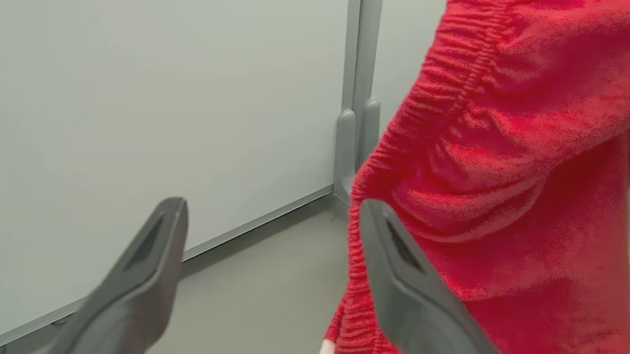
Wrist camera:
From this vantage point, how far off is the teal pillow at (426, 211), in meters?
Not in frame.
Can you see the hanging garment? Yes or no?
Yes.
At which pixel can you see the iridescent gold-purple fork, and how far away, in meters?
No iridescent gold-purple fork in view.
